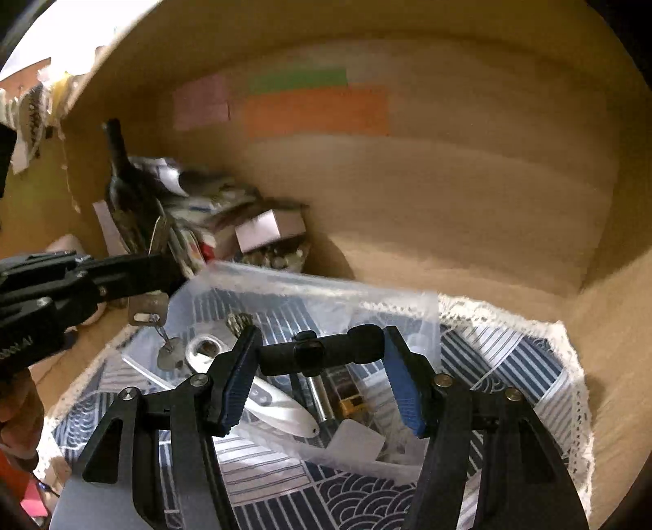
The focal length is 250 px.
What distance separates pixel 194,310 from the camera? Maybe 0.297 metres.
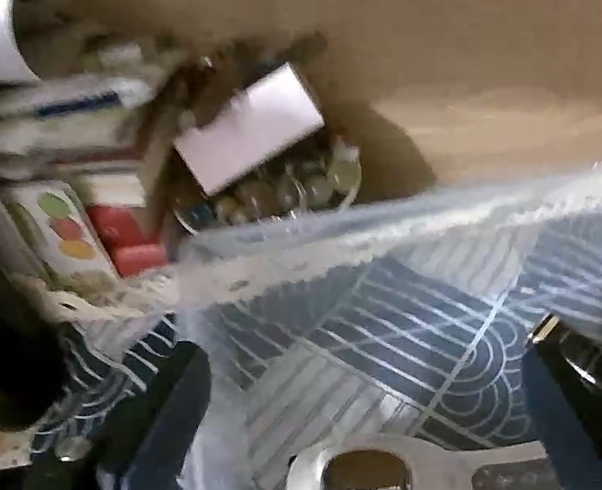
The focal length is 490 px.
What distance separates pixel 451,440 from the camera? Maybe 0.193 metres.
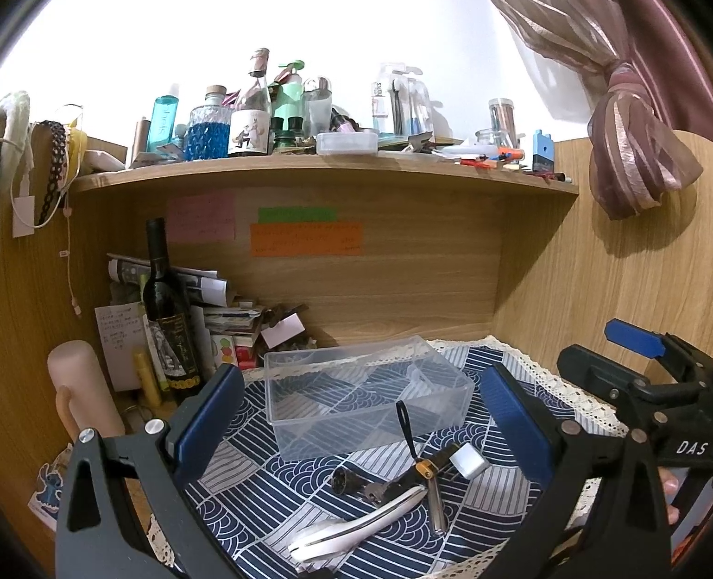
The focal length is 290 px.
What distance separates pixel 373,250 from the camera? Maybe 0.532 metres.
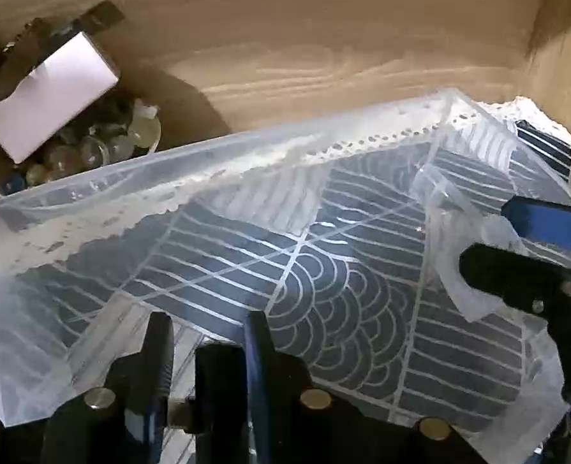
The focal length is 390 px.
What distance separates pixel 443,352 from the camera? Maybe 0.183 metres.
